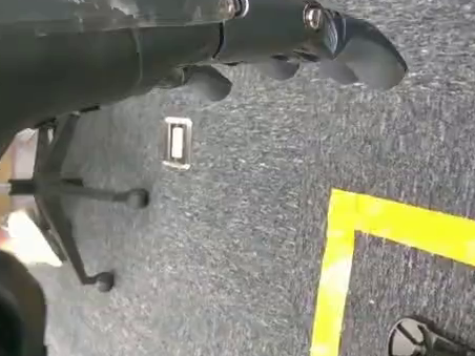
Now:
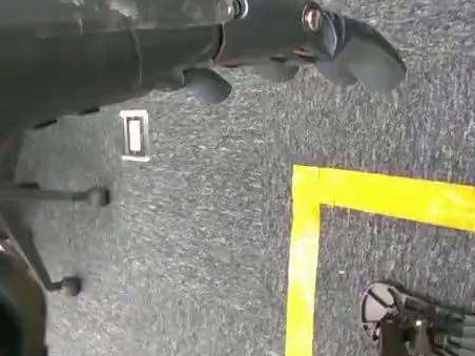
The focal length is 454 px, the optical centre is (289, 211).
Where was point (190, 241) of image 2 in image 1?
[223, 251]
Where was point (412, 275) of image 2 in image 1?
[445, 315]
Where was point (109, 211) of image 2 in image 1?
[147, 213]
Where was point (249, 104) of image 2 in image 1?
[292, 123]
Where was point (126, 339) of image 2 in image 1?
[152, 340]
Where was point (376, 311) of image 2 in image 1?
[404, 346]
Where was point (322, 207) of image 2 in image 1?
[356, 234]
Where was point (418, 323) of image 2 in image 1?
out of view
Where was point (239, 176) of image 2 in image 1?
[275, 194]
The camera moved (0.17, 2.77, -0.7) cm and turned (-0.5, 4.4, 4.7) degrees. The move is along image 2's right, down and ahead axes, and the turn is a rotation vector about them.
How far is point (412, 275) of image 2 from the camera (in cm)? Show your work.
In image 1: (445, 315)
Lens distortion: small
With the camera's turn undone = (445, 315) rotated by (0.5, -4.4, -4.7) degrees = (414, 297)
Parallax in y = 297 - 275 = 22 px
Pixels from centre = 297 - 211 = 86 px
Depth = (focal length * move down - pixels from centre * move ahead) / parallax = (454 * 2.77 - 86 * (-0.7)) / 22 = (1257.58 - (-60.2)) / 22 = 1317.78 / 22 = 59.9 cm
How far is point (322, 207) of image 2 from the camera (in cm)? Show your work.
In image 1: (356, 234)
Lens distortion: small
With the camera's turn undone = (356, 234) rotated by (0.5, -4.4, -4.7) degrees = (322, 226)
Parallax in y = 226 - 207 = 19 px
Pixels from centre = 226 - 211 = 15 px
Depth = (focal length * move down - pixels from centre * move ahead) / parallax = (454 * 2.77 - 15 * (-0.7)) / 19 = (1257.58 - (-10.5)) / 19 = 1268.08 / 19 = 66.7 cm
